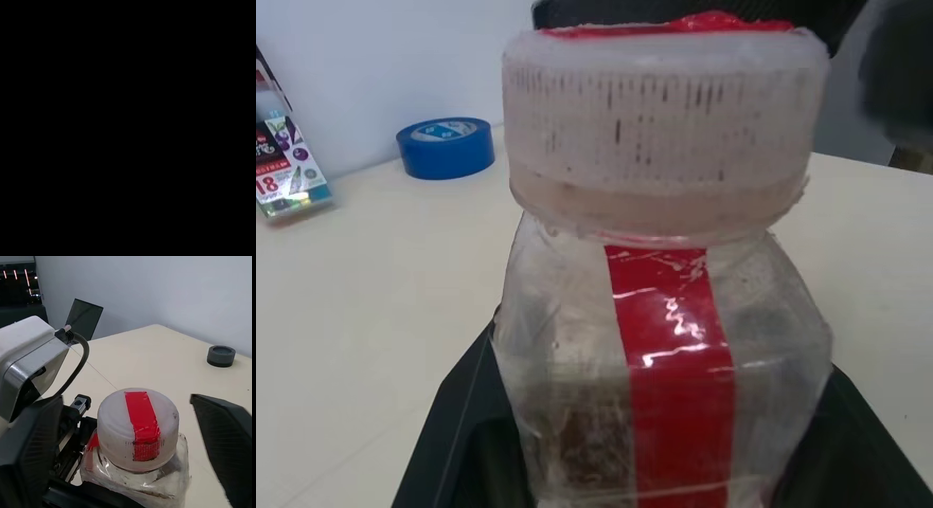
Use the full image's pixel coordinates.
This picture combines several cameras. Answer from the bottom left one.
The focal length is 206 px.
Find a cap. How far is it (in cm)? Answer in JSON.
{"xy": [137, 427], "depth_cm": 7.5}
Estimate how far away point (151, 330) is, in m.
0.744
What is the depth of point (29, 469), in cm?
6.4
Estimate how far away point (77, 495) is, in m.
0.102
